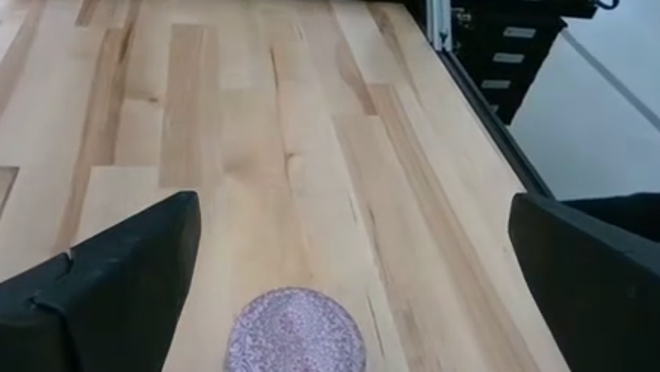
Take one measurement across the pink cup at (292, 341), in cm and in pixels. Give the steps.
Real size ~ 5.9 cm
Opposite edges: (228, 341), (363, 341)
Apparent size = 363 - 228 = 135 px
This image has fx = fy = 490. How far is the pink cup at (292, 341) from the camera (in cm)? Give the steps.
Distance from the camera = focal length * real size / apparent size = 490 * 5.9 / 135 = 21.4 cm
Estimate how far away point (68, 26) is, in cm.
44.8
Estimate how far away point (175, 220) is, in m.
0.09
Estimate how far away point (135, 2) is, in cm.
50.2
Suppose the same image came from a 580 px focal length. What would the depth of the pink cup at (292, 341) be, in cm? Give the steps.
Distance from the camera = focal length * real size / apparent size = 580 * 5.9 / 135 = 25.3 cm
